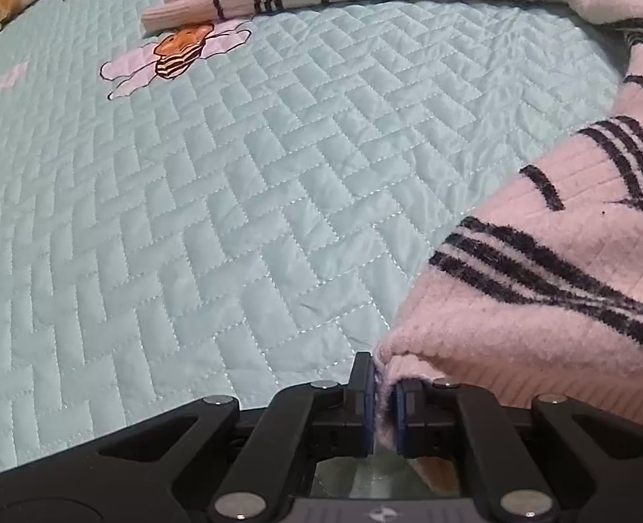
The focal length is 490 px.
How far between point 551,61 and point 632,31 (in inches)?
2.11

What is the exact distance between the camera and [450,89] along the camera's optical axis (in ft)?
0.789

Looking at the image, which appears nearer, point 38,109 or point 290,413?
point 290,413

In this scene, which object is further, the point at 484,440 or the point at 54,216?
the point at 54,216

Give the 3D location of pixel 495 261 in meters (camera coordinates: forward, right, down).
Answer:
(0.139, 0.052, 0.000)

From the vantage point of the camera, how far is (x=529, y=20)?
0.887ft

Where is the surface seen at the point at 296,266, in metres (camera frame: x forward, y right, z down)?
(0.194, -0.010, 0.002)

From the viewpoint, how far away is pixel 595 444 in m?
0.067

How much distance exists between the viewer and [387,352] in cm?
13.8

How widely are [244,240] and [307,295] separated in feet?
0.140

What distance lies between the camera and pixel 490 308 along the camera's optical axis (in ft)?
0.430

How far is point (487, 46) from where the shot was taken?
25.9cm

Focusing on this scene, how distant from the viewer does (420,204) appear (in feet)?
0.652

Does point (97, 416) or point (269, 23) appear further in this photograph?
point (269, 23)

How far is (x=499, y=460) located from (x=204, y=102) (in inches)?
10.64

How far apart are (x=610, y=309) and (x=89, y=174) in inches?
10.84

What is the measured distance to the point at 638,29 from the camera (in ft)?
0.659
